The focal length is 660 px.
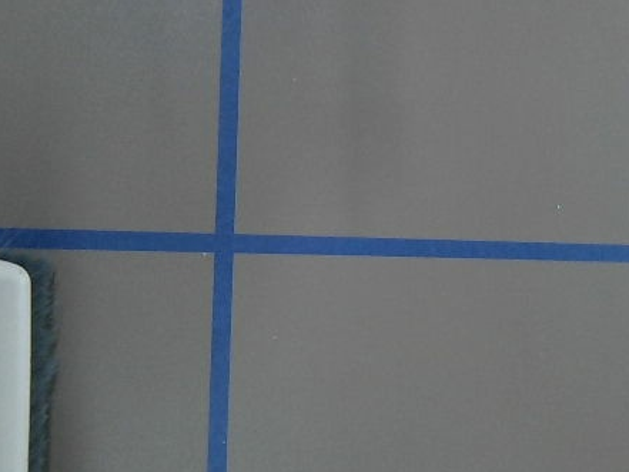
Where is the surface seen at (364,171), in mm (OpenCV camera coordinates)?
(26, -34, 352)

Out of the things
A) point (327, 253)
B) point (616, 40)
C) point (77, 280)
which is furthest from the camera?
point (616, 40)

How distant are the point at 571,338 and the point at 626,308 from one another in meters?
0.038

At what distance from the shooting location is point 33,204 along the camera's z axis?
1.052ft

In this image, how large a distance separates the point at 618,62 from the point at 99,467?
35.6 cm

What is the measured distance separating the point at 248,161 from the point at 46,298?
121 mm

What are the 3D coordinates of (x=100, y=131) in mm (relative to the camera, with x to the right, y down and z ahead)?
(-107, -52, 327)

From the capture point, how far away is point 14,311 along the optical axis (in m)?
0.271

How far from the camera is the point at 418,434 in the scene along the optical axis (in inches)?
14.03

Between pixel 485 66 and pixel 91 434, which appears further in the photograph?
pixel 485 66

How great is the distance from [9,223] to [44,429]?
10.4 centimetres

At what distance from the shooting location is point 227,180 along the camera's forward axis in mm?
338

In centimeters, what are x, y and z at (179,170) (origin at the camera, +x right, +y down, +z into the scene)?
(-6.9, -3.3, 33.4)

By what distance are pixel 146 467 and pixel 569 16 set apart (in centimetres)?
33.3

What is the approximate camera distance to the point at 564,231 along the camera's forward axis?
0.373m

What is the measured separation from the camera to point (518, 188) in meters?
0.368

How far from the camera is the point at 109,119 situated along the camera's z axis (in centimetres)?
32.7

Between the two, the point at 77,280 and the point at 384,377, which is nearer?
the point at 77,280

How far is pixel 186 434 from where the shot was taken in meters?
0.334

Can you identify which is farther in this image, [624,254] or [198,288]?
[624,254]

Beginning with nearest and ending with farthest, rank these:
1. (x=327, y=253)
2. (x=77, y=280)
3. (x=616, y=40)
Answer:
(x=77, y=280) < (x=327, y=253) < (x=616, y=40)

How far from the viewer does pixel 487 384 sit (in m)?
0.364

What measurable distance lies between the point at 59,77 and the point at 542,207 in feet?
0.867
